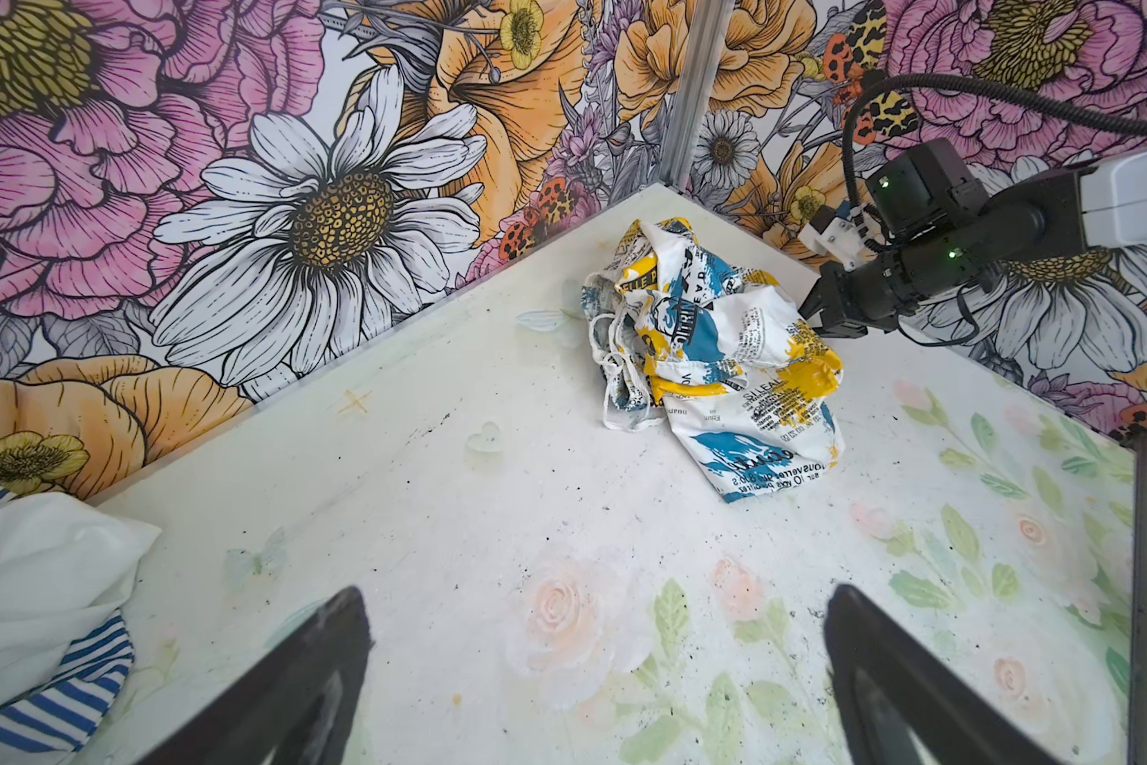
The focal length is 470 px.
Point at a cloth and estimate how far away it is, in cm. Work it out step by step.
Position in the image: (710, 355)
Edge pixels: (584, 283), (841, 448)
Span in pixels = √((841 - 584)² + (448 - 283)²) = 305 px
Physical span ≈ 31.5 cm
Distance from the camera = focal length × physical span / span in pixels = 470 × 31.5 / 305 = 48.5 cm
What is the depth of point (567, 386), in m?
0.508
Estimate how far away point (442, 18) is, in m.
0.413
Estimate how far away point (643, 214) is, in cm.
73.8
